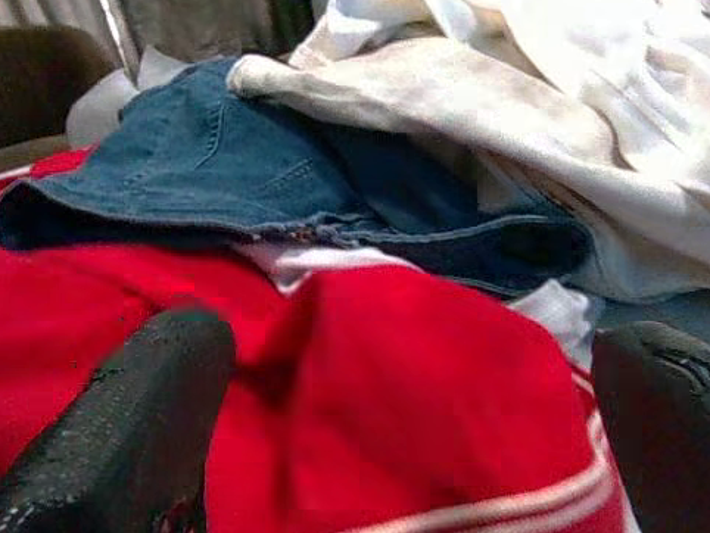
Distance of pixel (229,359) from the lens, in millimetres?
Somewhere near 97mm.
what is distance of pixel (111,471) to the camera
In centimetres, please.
Its depth is about 5.9cm.
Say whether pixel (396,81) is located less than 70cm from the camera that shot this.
Yes
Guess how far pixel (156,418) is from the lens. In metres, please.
Maybe 0.068m.
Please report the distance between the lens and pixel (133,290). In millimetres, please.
About 215mm.
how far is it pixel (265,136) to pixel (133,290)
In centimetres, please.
About 12.2cm, straight-line.
